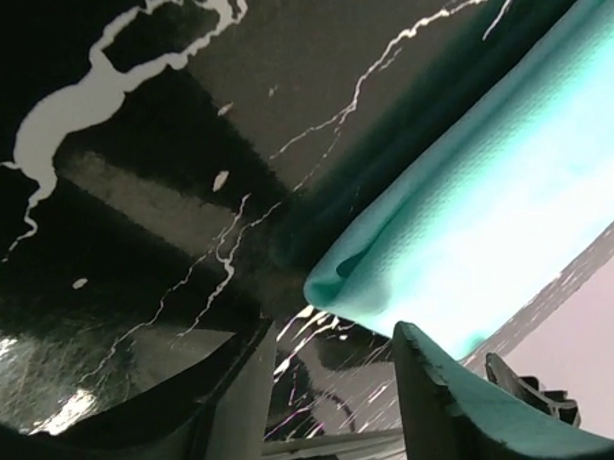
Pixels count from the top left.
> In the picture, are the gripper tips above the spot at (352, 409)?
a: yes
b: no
a
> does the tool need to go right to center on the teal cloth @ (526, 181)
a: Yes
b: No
a
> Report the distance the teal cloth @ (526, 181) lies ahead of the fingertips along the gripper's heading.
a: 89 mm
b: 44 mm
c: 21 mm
b
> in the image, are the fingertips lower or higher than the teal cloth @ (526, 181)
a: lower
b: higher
a
